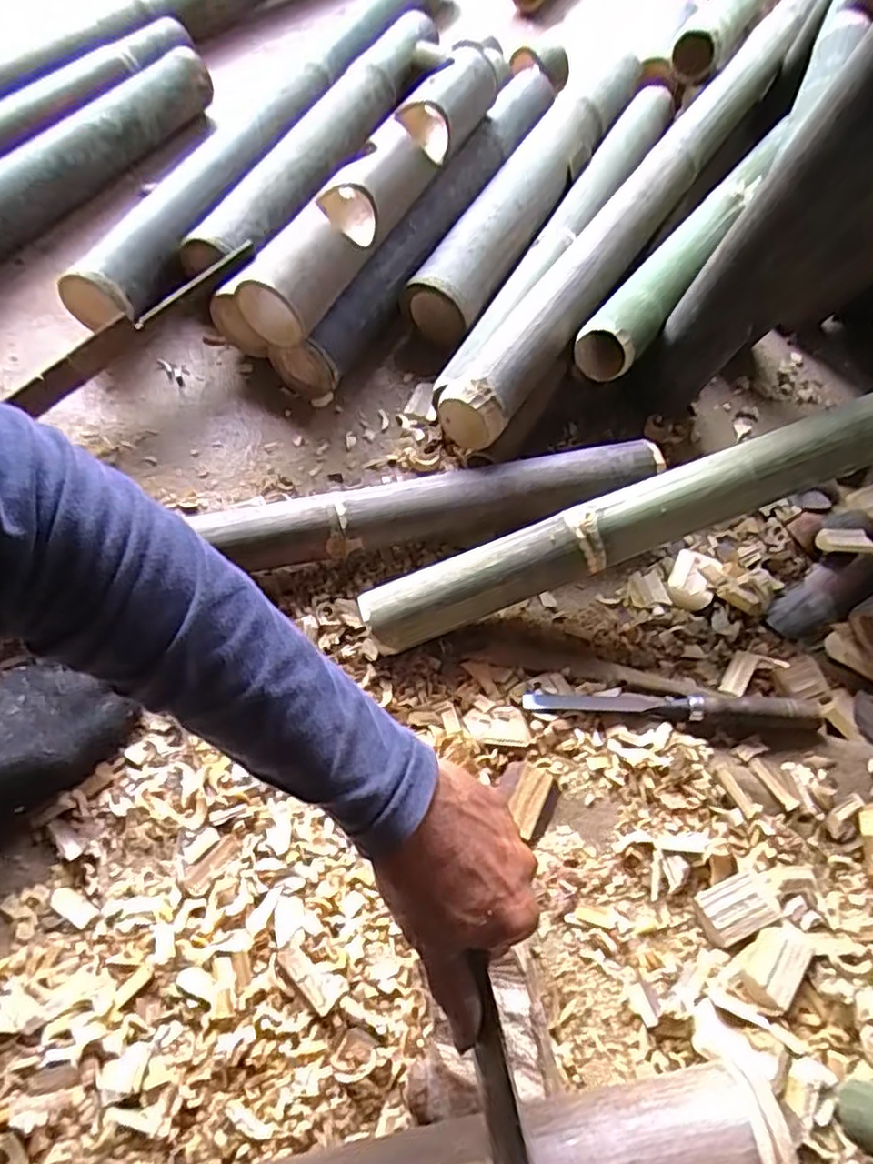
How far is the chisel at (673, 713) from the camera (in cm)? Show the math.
Edge pixels: (522, 696), (823, 717)
Actual span ≈ 25.3 cm
Apparent span = √((823 - 522)² + (717 - 696)²) = 302 px
Focal length ≈ 670 px
Depth = focal length × actual span / apparent span = 670 × 25.3 / 302 = 56.1 cm
